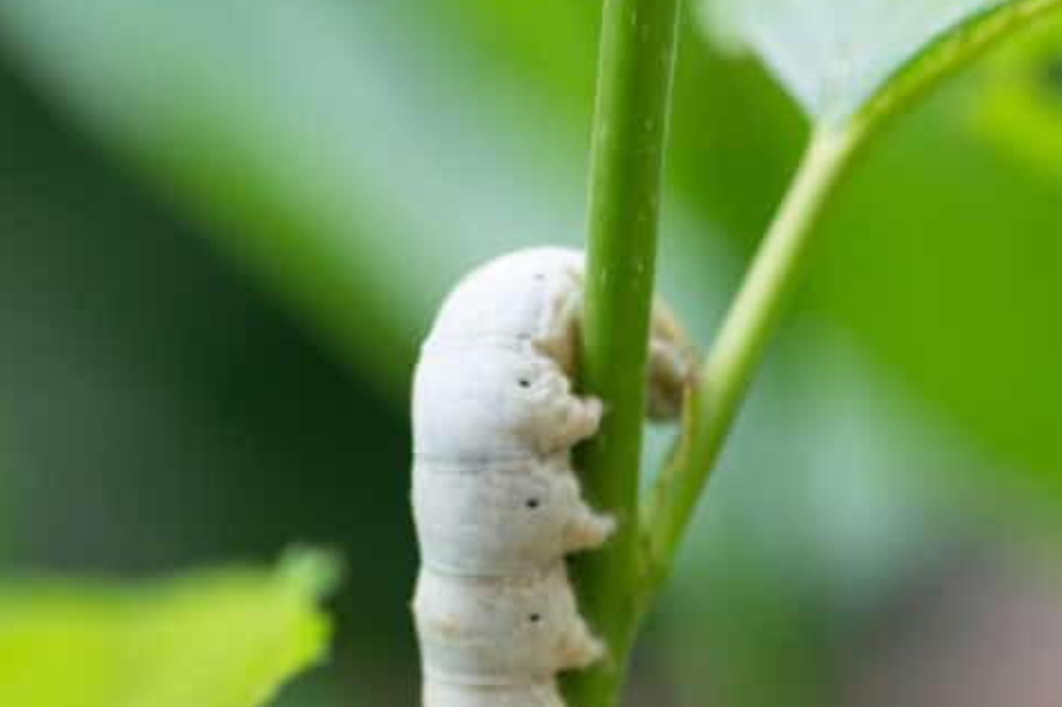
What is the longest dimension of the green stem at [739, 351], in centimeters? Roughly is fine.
4 centimeters
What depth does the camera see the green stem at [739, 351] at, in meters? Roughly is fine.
0.28 meters
